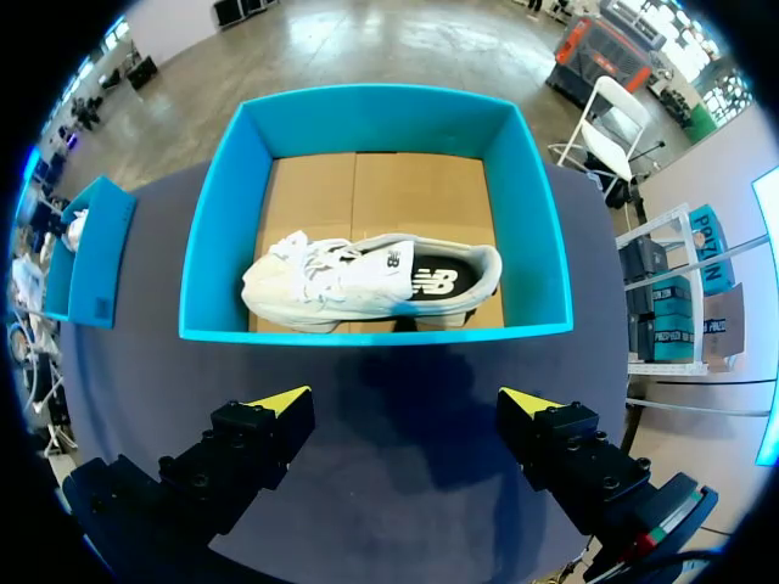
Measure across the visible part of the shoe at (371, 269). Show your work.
Physical span ≈ 7.6 cm
Edges: (370, 319), (372, 239)
Apparent span = √((372 − 370)² + (319 − 239)²) = 80 px
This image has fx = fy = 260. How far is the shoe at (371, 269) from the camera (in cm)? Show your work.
Distance = focal length × physical span / apparent span = 260 × 7.6 / 80 = 24.7 cm
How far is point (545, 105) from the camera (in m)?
1.55
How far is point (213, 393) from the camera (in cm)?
28.3
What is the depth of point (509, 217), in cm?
31.5
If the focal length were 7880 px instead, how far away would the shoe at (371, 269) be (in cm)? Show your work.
Distance = focal length × physical span / apparent span = 7880 × 7.6 / 80 = 748.6 cm
